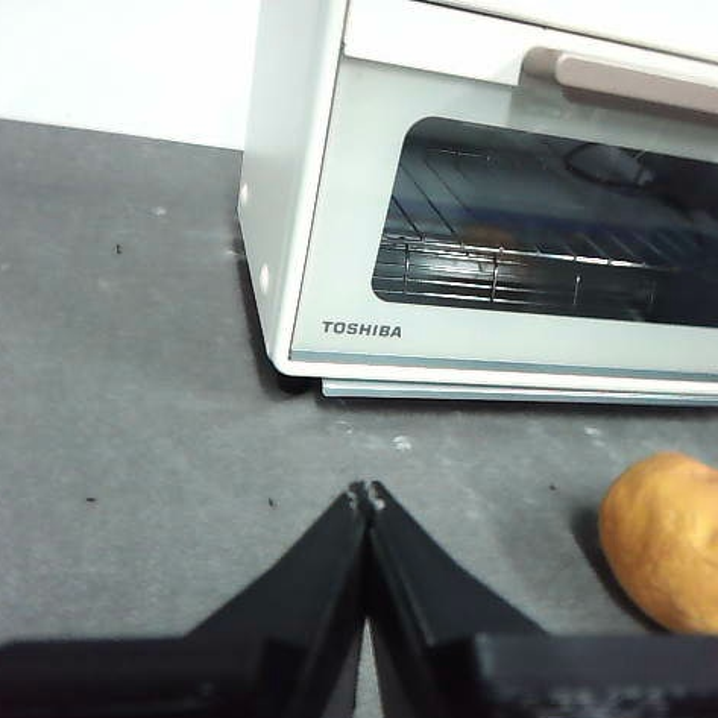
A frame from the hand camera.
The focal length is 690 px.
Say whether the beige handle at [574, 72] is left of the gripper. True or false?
false
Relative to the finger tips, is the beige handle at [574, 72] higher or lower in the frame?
higher
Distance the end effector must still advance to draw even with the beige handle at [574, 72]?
0.173 m
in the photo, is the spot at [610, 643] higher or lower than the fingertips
lower
